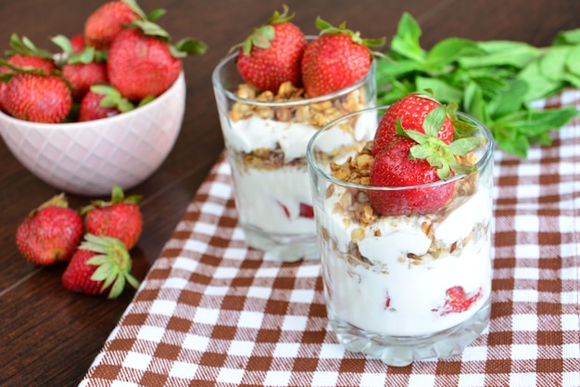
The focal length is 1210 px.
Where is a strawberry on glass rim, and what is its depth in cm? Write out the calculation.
Location: (418, 162)
Endpoints: (384, 214), (453, 107)
Apparent span = √((453 - 384)² + (214 - 107)²) = 127 px
Real span ≈ 5.2 cm
Depth = focal length · real span / apparent span = 1210 · 5.2 / 127 = 49.5 cm
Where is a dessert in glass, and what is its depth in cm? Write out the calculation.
Location: (401, 246)
Endpoints: (360, 112), (438, 357)
Apparent span = √((438 - 360)² + (357 - 112)²) = 257 px
Real span ≈ 10.9 cm
Depth = focal length · real span / apparent span = 1210 · 10.9 / 257 = 51.3 cm
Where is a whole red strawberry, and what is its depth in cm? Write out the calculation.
Location: (272, 54)
Endpoints: (257, 86), (293, 14)
Apparent span = √((293 - 257)² + (86 - 14)²) = 80 px
Real span ≈ 4.0 cm
Depth = focal length · real span / apparent span = 1210 · 4.0 / 80 = 60.5 cm
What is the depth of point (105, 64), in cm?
67.8
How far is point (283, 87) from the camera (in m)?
0.594
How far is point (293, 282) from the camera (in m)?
0.597
